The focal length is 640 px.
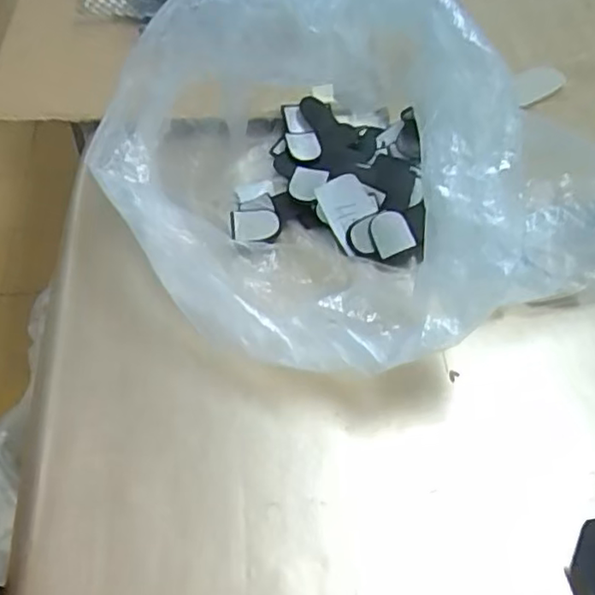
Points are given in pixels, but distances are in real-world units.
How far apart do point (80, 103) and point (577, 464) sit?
419 millimetres

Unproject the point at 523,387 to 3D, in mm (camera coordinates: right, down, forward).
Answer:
(131, 53, 372)

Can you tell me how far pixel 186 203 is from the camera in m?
0.43

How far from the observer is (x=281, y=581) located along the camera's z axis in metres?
0.30

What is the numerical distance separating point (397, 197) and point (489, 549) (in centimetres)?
23.6

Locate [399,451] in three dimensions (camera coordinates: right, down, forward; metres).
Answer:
(0.056, 0.084, 0.345)

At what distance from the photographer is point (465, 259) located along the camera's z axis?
13.22 inches

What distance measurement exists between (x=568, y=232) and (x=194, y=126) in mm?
266

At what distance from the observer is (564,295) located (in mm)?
409

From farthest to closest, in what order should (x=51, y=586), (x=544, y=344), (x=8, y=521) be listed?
(x=8, y=521) > (x=544, y=344) > (x=51, y=586)

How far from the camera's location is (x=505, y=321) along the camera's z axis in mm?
407

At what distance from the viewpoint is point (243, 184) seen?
0.48m

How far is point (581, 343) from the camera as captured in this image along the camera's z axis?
0.40 m

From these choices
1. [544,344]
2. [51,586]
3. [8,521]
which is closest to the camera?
[51,586]

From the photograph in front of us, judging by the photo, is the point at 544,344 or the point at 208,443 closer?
the point at 208,443

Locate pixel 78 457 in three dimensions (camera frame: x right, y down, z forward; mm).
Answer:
(-115, 84, 332)

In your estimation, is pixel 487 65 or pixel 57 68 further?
pixel 57 68

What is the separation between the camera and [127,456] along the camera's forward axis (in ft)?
1.10

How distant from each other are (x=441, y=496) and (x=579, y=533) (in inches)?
2.71

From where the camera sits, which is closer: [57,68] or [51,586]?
[51,586]

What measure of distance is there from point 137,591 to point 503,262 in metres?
0.24

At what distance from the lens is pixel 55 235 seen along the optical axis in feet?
4.57

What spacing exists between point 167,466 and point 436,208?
195mm
